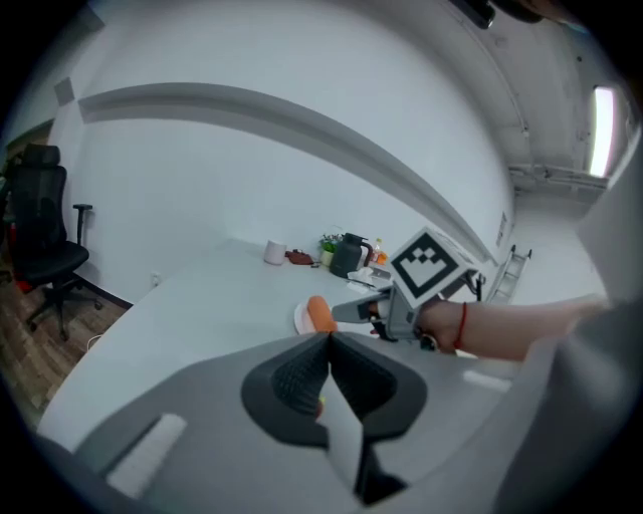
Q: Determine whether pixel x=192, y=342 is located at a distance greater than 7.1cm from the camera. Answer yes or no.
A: yes
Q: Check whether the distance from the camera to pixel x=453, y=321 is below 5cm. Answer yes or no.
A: no
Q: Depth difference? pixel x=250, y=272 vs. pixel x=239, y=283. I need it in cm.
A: approximately 8.5cm
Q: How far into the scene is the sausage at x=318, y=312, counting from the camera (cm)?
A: approximately 31.3cm
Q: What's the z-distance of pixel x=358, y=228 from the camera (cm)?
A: approximately 93.5cm
